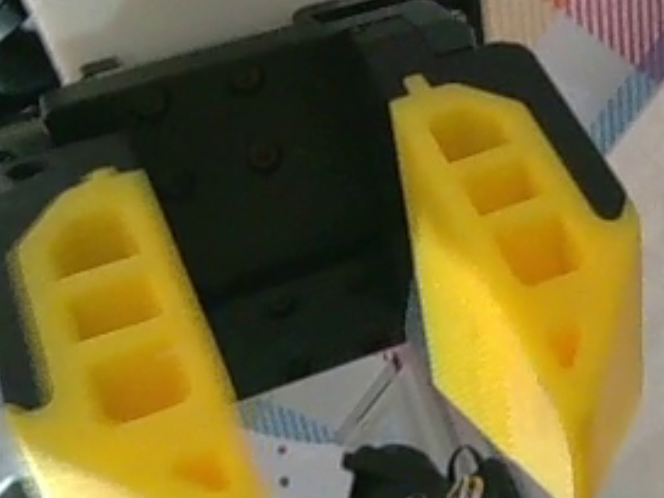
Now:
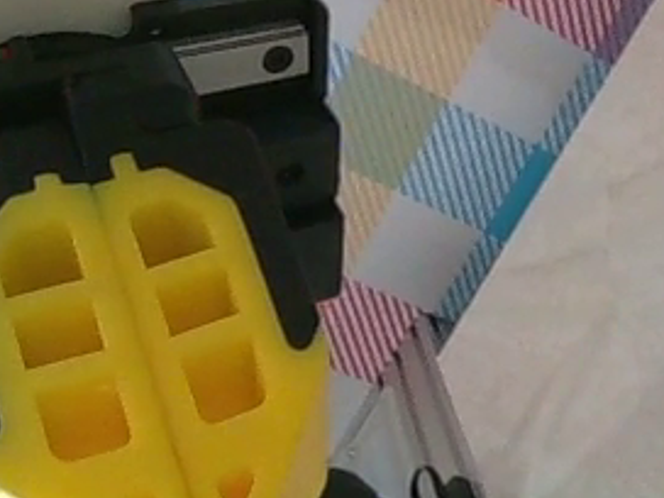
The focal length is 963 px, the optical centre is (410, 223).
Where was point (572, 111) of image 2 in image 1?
[610, 119]
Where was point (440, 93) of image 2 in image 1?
hidden
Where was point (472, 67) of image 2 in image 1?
hidden
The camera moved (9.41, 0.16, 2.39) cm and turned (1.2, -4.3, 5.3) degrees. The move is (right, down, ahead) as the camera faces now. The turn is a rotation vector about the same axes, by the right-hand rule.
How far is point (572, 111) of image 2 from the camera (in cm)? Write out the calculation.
Match in image 1: (610, 119)
Lens distortion: small
With the camera's turn undone = (610, 119) rotated by (-1.2, 4.3, -5.3) degrees = (676, 116)
Parallax in x = 676 - 572 = 104 px
Pixels from centre = 676 - 410 = 266 px
Depth = (focal length · move right - pixels from centre · move ahead) / parallax = (963 · 9.41 - 266 · 2.39) / 104 = (9061.83 - 635.74) / 104 = 8426.09 / 104 = 81.0 cm
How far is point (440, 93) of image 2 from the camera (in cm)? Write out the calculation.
Match in image 1: hidden, so can't triangulate
Estimated depth ≈ 77.5 cm
